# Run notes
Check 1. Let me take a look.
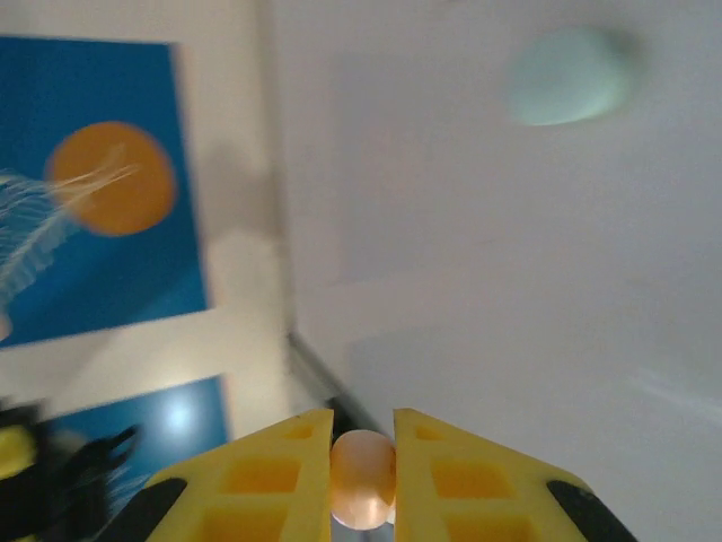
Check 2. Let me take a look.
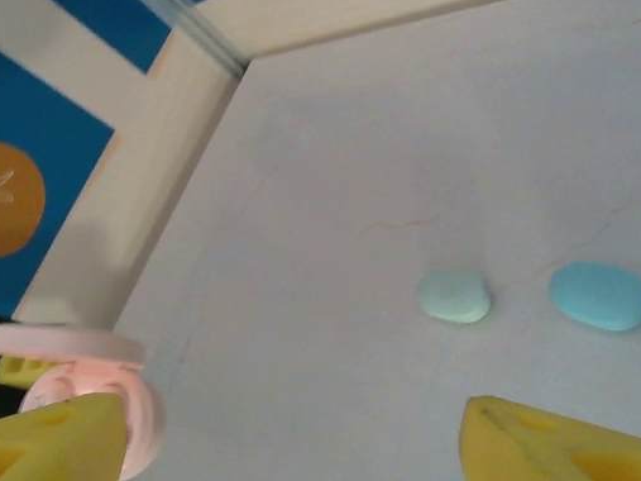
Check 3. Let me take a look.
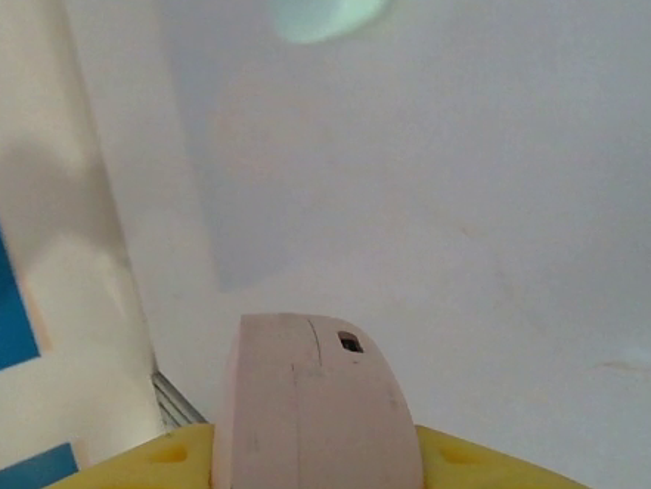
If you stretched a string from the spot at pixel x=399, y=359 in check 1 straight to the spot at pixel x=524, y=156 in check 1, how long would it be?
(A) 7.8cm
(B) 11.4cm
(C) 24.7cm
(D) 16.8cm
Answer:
(C) 24.7cm
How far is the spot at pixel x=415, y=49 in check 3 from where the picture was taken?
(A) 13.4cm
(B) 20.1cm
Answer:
(B) 20.1cm
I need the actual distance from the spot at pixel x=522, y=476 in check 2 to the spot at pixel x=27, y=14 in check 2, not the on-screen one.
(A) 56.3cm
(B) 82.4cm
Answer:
(B) 82.4cm
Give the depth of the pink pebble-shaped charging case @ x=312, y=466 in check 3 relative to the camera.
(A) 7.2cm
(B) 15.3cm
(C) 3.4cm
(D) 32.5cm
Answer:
(A) 7.2cm
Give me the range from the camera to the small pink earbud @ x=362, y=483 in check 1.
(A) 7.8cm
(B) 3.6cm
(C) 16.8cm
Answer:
(A) 7.8cm
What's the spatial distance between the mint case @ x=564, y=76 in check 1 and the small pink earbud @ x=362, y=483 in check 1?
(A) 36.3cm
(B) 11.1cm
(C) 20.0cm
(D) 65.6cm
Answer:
(C) 20.0cm
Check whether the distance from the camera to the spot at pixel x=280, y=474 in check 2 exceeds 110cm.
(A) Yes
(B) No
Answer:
(B) No
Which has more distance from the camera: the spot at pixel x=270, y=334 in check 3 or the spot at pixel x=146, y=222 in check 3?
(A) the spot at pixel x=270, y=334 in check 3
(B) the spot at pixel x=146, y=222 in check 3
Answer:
(B) the spot at pixel x=146, y=222 in check 3
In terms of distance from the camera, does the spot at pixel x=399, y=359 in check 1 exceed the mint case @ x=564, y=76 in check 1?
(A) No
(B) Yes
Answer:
(B) Yes
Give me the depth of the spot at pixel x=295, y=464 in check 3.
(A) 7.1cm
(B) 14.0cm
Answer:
(A) 7.1cm
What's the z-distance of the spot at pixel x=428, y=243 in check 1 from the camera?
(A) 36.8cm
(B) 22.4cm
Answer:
(A) 36.8cm
